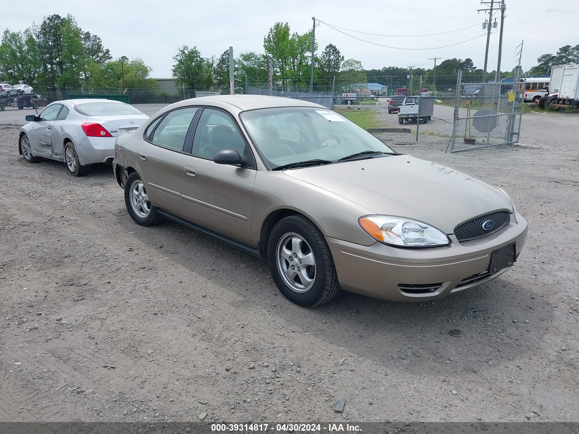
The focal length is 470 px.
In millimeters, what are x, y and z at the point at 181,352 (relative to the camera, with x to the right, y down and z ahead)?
(-732, 921, 3199)

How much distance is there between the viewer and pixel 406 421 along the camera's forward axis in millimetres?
2539

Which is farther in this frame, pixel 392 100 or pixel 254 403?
pixel 392 100

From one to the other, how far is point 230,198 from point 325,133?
118 centimetres

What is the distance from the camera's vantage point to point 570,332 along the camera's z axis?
3.42 meters

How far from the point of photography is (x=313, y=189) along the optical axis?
11.8 feet

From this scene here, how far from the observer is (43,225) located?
238 inches

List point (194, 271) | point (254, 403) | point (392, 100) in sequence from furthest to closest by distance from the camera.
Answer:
point (392, 100)
point (194, 271)
point (254, 403)

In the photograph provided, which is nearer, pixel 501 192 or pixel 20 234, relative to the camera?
pixel 501 192

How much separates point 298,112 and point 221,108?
0.77 m

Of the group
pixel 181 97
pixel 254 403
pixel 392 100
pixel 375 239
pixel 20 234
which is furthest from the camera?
pixel 392 100

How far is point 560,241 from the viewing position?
530 centimetres

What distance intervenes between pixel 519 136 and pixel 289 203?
13.8m

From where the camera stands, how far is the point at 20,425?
2533mm

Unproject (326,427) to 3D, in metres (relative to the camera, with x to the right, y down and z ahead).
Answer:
(0.20, 1.12, 2.50)

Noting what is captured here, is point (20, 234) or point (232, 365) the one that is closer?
point (232, 365)

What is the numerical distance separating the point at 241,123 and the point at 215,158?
0.53 meters

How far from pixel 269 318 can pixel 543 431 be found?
1920mm

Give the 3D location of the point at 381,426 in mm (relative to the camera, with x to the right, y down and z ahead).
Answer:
(488, 1115, 2508)

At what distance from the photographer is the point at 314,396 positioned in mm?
2742

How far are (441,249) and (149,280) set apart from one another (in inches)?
104

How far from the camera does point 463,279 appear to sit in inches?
129

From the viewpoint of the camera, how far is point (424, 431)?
246cm
